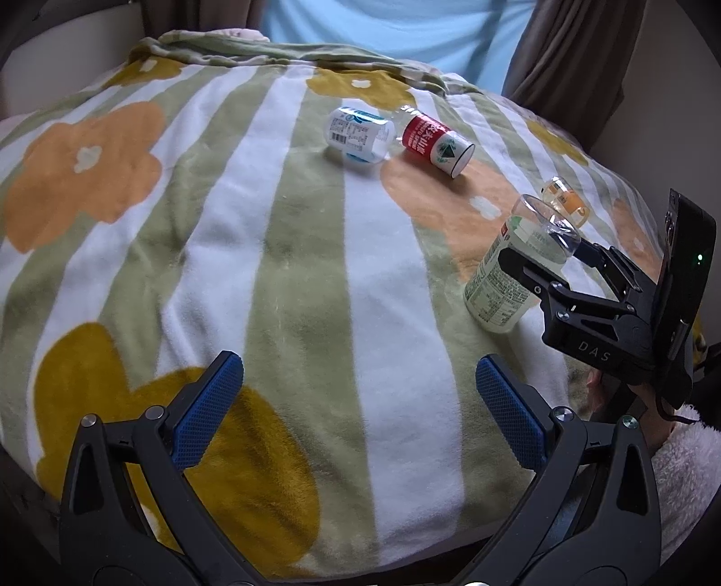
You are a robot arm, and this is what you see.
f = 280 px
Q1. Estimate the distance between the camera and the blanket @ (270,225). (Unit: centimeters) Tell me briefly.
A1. Maybe 24.1cm.

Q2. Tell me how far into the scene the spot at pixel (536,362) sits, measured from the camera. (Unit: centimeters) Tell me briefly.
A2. Maybe 20.6cm.

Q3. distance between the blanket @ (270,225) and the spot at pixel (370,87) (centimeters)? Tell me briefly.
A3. Around 45.6cm, point to point.

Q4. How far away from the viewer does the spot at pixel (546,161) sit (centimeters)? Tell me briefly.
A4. The depth is 48.5cm.

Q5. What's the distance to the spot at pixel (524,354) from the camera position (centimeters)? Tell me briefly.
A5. Depth: 21.0cm.

